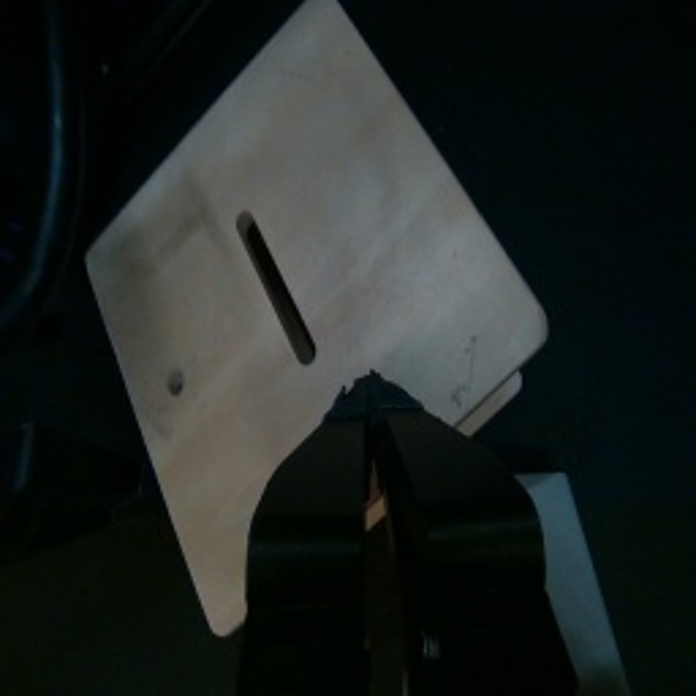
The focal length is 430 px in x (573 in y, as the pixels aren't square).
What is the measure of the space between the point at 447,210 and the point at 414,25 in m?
0.201

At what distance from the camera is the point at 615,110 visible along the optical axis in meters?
0.254

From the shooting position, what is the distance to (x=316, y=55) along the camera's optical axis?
0.181 meters

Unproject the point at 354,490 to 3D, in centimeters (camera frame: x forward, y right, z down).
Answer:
(8.2, 0.1, 2.1)

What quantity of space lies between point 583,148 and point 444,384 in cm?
18.1

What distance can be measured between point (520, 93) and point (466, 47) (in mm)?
47

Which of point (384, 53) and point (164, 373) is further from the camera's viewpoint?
point (384, 53)

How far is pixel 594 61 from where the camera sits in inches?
10.35

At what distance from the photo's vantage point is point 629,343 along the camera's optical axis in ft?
0.755

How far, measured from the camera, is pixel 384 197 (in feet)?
0.538

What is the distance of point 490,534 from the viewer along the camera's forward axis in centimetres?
7.2

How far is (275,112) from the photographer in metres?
0.183

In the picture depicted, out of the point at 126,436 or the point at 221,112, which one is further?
the point at 126,436

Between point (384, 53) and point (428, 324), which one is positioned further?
point (384, 53)

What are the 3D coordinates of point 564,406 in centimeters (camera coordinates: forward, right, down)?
(23.4, 11.8, 2.5)

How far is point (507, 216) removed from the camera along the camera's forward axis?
26.1 cm

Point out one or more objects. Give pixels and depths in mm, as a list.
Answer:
- slotted board (300, 341): 170 mm

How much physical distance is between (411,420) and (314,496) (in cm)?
3.6
